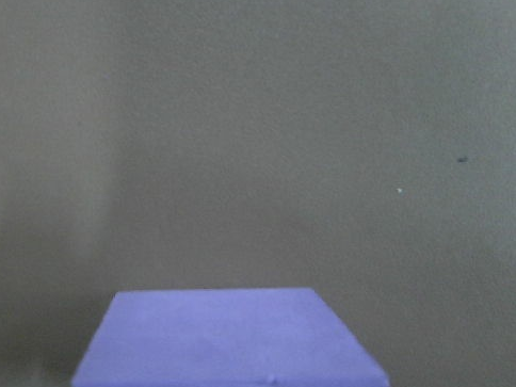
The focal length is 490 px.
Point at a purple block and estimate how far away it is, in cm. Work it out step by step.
Pixel: (200, 344)
Opposite edges: (90, 345), (360, 345)
Size in the image = 360 − 90 = 270 px
Actual size ≈ 6.0 cm
Distance from the camera = focal length × actual size / size in the image = 490 × 6.0 / 270 = 10.9 cm
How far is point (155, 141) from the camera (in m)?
0.154
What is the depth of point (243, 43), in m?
0.155
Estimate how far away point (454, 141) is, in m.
0.155
